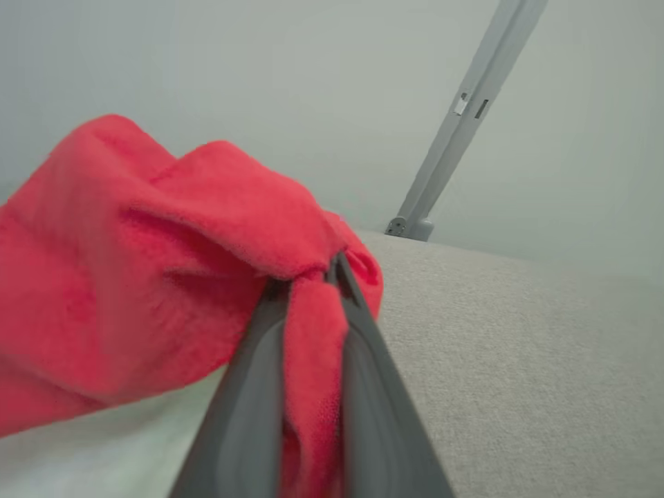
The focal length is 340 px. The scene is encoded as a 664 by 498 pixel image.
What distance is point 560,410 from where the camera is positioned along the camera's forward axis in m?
0.270

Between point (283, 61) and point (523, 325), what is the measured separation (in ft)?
1.580

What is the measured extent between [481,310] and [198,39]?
52.6cm

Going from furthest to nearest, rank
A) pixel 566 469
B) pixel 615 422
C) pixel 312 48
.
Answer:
pixel 312 48 > pixel 615 422 > pixel 566 469

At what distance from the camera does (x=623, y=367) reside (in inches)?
13.36

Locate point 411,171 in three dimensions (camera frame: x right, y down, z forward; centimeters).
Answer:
(15.3, -15.1, 67.6)

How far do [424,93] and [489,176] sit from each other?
23.7cm

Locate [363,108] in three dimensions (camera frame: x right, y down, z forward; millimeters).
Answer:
(54, -241, 582)

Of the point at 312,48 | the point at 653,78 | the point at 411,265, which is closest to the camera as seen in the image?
the point at 411,265

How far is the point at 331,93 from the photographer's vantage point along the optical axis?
558 mm

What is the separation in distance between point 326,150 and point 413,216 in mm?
249

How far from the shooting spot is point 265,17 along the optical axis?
47.4 centimetres

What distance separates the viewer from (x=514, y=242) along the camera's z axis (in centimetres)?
83.4

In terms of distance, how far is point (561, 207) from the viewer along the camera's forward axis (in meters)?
0.783

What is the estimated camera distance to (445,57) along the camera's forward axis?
550 mm

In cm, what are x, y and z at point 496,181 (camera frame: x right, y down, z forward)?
(33.4, -13.8, 72.2)

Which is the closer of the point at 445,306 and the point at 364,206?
the point at 445,306

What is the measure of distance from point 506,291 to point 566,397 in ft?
0.414

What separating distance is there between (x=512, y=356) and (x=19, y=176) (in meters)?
0.812

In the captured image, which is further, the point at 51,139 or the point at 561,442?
the point at 51,139

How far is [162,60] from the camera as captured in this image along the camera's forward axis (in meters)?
0.485

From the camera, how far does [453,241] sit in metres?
0.809

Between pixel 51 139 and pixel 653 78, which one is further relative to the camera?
pixel 653 78
